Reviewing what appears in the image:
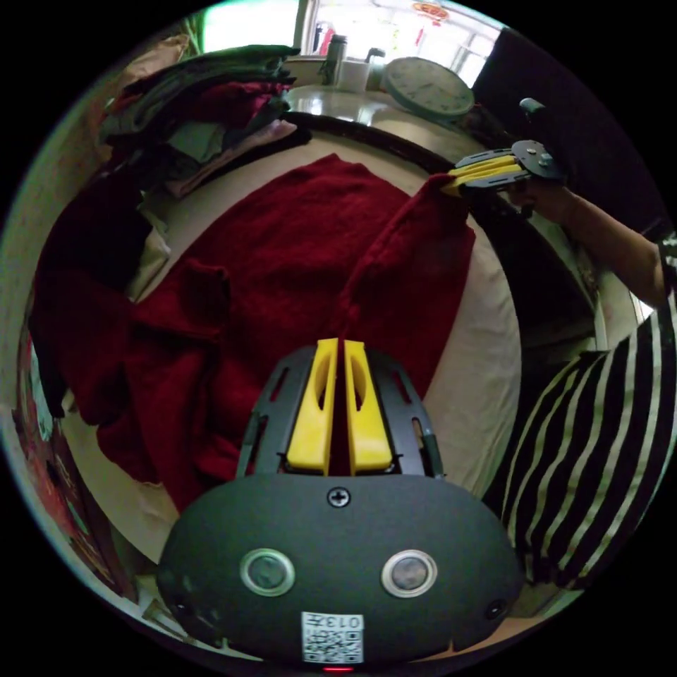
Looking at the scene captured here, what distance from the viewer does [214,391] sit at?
185 mm

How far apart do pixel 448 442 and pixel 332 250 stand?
290 millimetres

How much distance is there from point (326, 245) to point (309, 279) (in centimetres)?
5.6

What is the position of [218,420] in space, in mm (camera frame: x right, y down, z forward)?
(-131, 82, 178)

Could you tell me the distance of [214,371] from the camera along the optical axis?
0.630 ft

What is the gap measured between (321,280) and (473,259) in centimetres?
27.8

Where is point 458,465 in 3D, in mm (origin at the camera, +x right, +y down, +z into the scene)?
(161, 167, 213)

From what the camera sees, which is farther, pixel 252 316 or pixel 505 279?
pixel 505 279

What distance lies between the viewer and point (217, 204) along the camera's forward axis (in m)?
0.246

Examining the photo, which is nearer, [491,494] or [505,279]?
[491,494]

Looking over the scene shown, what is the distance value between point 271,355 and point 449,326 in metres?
0.229

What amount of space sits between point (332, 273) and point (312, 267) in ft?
0.083

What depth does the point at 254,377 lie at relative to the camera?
0.654ft

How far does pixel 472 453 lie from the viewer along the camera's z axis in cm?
21.9

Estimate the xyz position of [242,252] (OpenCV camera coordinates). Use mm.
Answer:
(-131, -121, 227)

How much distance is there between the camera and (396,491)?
0.151 feet

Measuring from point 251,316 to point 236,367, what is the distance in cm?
6.0

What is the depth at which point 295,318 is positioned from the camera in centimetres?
21.6

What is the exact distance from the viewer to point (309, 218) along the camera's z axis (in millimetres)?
246

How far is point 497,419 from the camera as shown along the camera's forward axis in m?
0.233
